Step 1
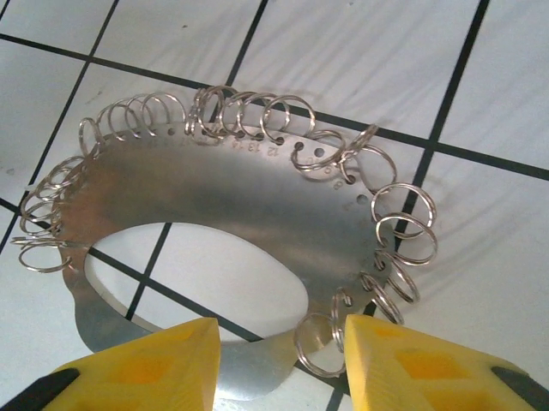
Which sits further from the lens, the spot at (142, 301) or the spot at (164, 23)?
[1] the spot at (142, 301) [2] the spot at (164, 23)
[2]
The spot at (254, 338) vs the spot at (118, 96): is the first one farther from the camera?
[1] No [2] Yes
[1]
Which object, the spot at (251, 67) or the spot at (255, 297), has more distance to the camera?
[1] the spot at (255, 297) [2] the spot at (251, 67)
[2]
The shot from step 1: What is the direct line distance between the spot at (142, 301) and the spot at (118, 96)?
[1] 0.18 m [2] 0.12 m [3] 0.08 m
[2]
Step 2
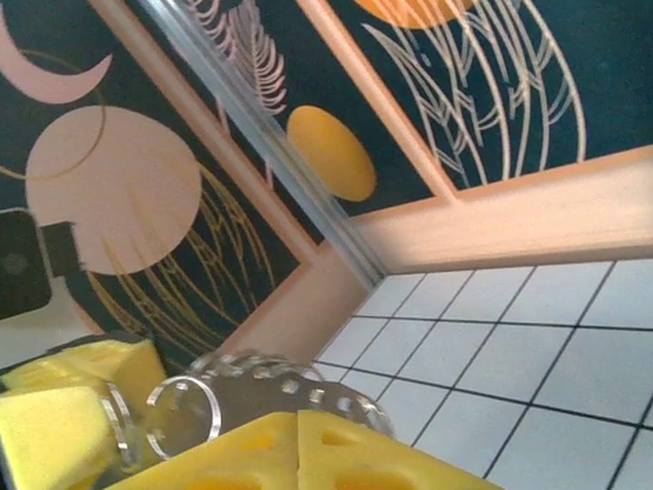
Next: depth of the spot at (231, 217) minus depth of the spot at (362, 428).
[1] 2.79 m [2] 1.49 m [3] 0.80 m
[3]
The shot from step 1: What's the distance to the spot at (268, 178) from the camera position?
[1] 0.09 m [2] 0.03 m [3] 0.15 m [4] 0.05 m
[3]
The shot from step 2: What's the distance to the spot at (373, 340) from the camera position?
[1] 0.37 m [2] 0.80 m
[2]
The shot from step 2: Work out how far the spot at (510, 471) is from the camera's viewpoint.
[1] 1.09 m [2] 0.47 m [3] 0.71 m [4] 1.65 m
[2]
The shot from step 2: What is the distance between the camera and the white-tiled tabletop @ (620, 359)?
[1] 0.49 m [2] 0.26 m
[1]
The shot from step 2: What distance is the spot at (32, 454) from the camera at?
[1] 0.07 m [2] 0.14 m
[2]
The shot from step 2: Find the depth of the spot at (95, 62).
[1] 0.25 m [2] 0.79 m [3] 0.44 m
[2]
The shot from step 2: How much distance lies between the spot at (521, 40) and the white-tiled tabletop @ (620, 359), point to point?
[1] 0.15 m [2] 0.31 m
[2]
